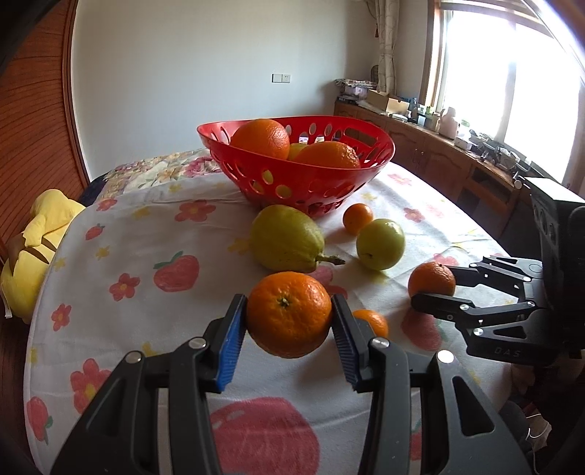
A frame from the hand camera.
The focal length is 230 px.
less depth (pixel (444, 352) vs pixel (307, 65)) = Pixel (444, 352).
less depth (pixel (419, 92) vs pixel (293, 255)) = Pixel (293, 255).
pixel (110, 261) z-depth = 8 inches.
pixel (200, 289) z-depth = 7 inches.
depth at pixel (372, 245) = 8 inches.
